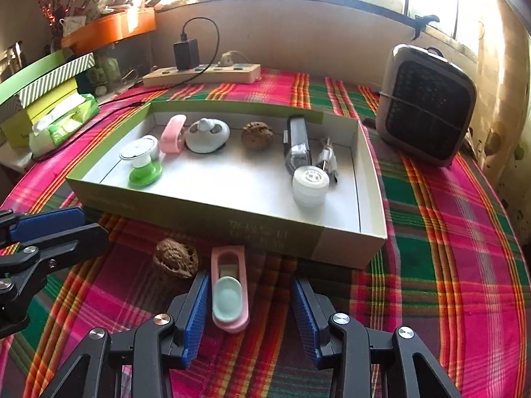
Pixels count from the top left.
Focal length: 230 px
Q: Getting the white rounded gadget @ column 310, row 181 to the small heater means moving it which way on screen, right or left?
A: right
Q: Toward which side of the frame must the small heater be moved to get to the power strip? Say left or right.
A: left
Q: When the small heater is the comparison point, does the power strip sit closer to the camera or farther from it?
A: farther
Q: Quick one: is the white rounded gadget closer to the lens than the power strip, or farther?
A: closer
Q: Based on the image, is the white rounded gadget more than 0.4 in across? (yes/no)
A: Yes
Q: To land on the small heater, should the white rounded gadget move up or down on screen?
A: up
Q: Within the camera frame, is the power strip situated up or down from the white rounded gadget?
A: up
